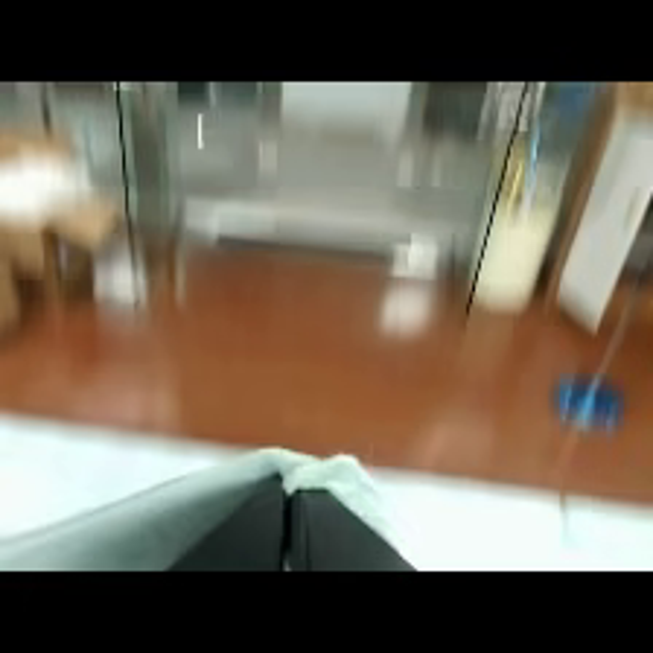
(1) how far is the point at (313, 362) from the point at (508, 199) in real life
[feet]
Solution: 2.9 feet
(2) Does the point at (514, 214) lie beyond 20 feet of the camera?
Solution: nope
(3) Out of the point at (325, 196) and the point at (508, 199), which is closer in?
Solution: the point at (508, 199)
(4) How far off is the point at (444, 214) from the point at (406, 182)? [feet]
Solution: 0.6 feet
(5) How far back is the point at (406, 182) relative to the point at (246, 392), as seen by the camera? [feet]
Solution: 1.9 feet
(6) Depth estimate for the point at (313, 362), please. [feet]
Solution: 6.5 feet
